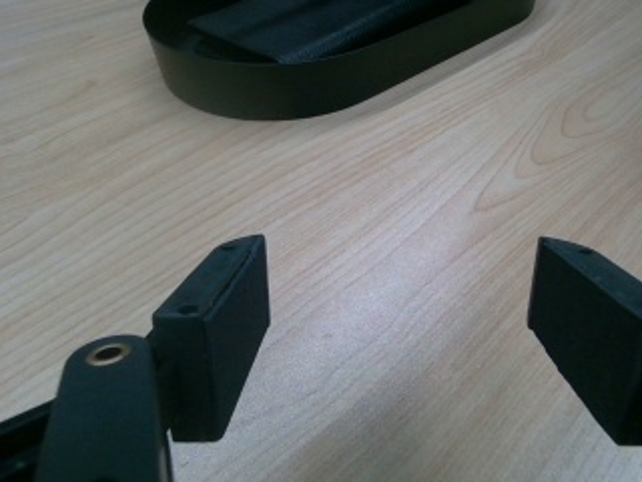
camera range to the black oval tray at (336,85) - 22.3 centimetres
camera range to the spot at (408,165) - 20.1 centimetres
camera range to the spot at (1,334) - 15.4 centimetres
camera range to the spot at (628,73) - 24.5 centimetres
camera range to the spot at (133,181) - 20.4 centimetres
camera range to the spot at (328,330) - 14.7 centimetres
